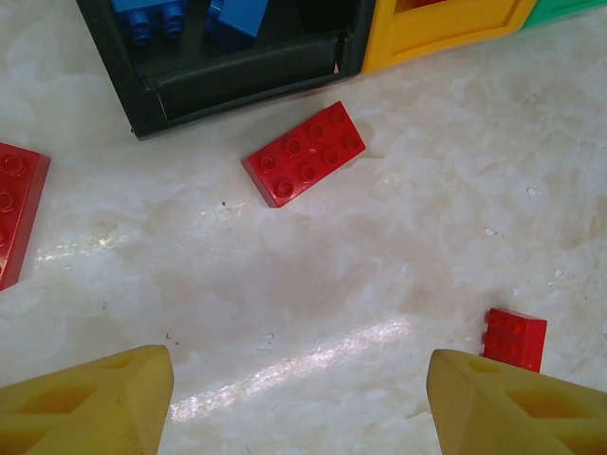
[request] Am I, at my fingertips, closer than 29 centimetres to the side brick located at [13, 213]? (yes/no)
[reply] yes
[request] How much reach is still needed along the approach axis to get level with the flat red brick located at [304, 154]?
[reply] Still 13.5 centimetres.
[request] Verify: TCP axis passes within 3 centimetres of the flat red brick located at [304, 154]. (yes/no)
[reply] yes
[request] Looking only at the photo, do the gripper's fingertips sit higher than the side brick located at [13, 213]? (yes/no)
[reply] No.
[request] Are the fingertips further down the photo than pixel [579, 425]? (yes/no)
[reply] No.
